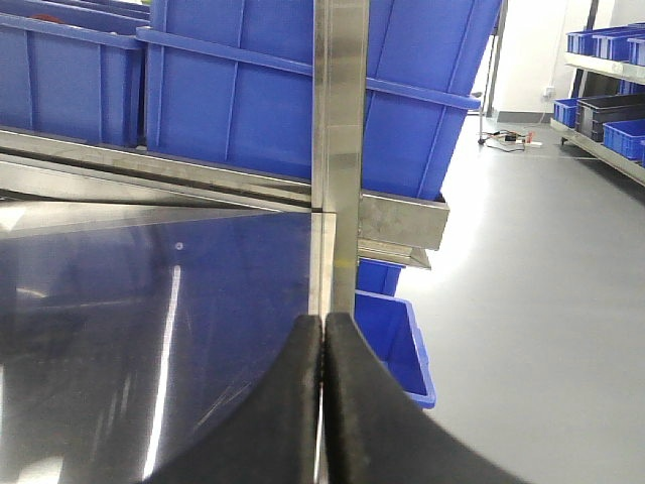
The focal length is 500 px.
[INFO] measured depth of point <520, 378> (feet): 5
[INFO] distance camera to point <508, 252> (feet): 8
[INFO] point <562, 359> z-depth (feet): 6
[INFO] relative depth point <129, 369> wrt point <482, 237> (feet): -7
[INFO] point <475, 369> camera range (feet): 5
